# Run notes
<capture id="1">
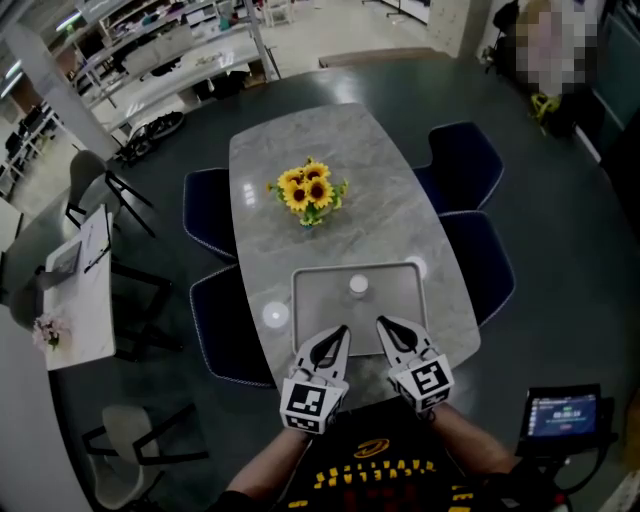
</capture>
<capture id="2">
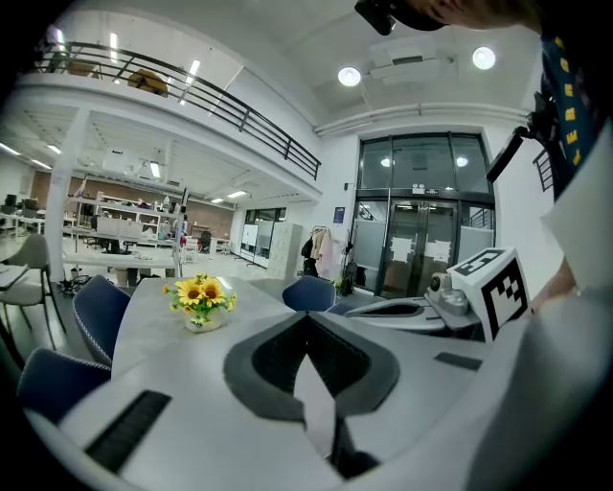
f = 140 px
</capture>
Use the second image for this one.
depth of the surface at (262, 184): 14 ft
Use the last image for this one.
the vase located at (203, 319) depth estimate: 1 ft
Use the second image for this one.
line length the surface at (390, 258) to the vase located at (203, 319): 12 ft
